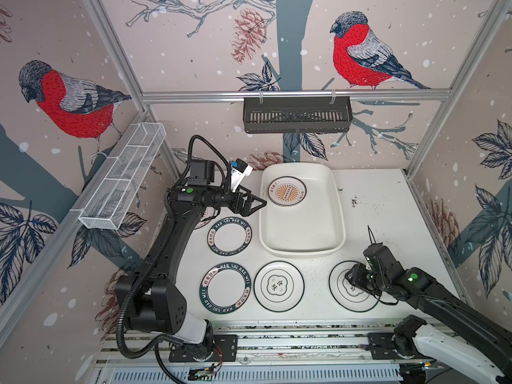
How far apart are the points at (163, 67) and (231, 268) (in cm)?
76.4
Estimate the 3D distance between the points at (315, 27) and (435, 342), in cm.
96.9
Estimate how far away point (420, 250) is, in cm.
96.0
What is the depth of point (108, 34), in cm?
76.9
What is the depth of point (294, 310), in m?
0.814
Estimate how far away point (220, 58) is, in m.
0.869
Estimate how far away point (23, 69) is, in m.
0.548
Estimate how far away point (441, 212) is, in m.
1.031
